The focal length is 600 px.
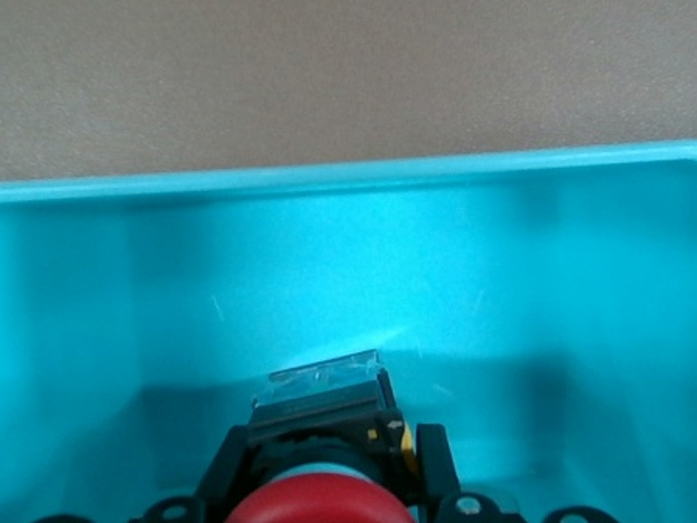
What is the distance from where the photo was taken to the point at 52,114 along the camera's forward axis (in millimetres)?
170

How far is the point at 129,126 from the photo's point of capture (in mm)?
170

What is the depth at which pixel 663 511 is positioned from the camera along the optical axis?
5.10 inches

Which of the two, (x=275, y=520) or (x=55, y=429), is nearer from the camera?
(x=275, y=520)

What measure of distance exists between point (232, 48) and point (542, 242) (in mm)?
104

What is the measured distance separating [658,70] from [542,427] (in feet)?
0.361

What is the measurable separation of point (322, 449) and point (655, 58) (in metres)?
0.139

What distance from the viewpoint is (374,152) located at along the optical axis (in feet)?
0.558

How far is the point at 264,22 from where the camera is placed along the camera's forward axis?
0.539 feet

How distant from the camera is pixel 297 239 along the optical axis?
0.175 meters

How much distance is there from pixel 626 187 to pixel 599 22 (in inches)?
2.36

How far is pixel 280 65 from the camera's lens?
0.545 feet

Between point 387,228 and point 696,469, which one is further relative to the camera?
point 387,228

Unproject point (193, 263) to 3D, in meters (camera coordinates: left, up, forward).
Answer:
(0.045, 0.000, 0.177)

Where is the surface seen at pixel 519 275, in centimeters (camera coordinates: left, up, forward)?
(-5.0, -0.4, 17.4)

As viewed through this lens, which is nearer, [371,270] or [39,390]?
[39,390]

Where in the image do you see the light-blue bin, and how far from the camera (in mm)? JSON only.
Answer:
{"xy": [540, 256], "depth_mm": 172}

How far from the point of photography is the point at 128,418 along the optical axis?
0.177m
